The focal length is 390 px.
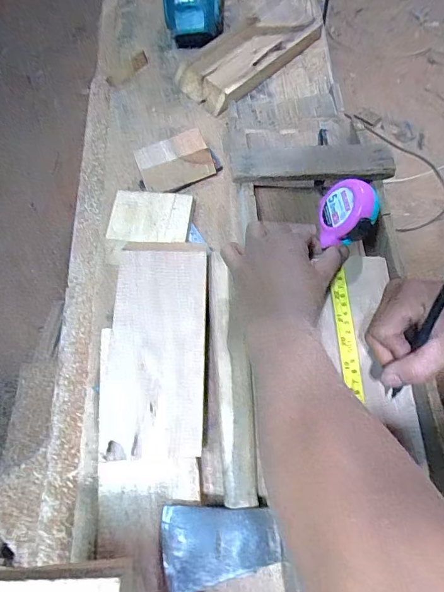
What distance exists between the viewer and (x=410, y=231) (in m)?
1.257

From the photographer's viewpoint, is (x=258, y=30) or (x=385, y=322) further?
(x=258, y=30)

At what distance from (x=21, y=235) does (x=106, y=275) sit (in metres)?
1.295

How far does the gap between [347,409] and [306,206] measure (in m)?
0.329

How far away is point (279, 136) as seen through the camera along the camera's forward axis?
523 mm

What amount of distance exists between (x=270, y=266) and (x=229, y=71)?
0.419 m

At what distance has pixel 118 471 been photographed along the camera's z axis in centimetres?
40.8

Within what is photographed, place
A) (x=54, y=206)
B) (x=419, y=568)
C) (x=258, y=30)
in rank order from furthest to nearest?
(x=54, y=206) → (x=258, y=30) → (x=419, y=568)

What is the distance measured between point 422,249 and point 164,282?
3.415 feet

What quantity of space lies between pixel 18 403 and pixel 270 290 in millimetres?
829

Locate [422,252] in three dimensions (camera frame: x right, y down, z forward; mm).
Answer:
(630, -138, 1212)

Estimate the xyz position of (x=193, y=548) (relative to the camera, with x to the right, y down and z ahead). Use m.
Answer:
(-0.027, 0.240, 0.367)

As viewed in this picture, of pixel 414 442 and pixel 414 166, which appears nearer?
pixel 414 442

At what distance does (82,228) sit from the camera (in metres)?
0.575

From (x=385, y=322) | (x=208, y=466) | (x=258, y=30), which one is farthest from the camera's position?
(x=258, y=30)

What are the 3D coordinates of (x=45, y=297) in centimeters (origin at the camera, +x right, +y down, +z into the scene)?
(-69.4, 0.6, 151.6)

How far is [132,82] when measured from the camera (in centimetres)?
67.0

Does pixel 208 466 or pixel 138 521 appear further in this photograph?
pixel 208 466

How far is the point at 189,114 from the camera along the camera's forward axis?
623 millimetres

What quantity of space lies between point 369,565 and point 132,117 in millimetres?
661

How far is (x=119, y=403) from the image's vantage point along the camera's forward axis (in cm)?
41.1

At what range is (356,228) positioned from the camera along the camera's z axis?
1.307 feet

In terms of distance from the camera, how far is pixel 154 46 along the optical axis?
2.319ft
